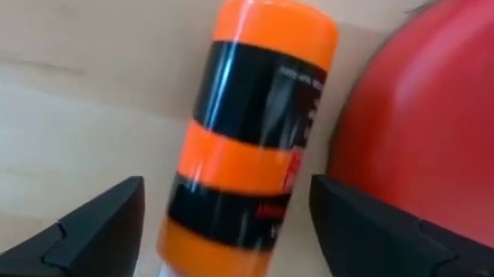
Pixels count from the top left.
Question: Before grasping the orange paint bottle at (250,135), what lateral and vertical alignment move is needed? Roughly is fine.
Answer: 1 millimeter right, then 24 millimeters up

